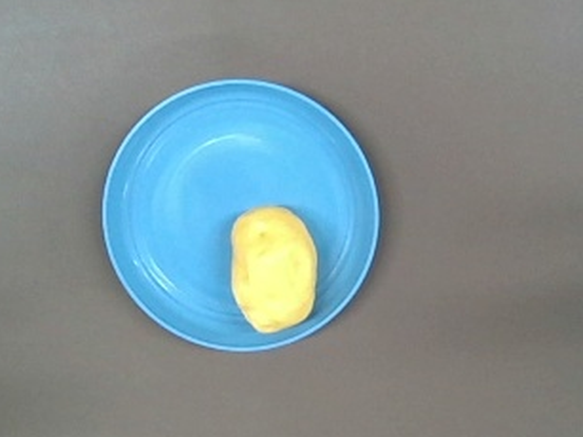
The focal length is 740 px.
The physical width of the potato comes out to 0.059 m.
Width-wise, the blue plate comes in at 0.201 m.
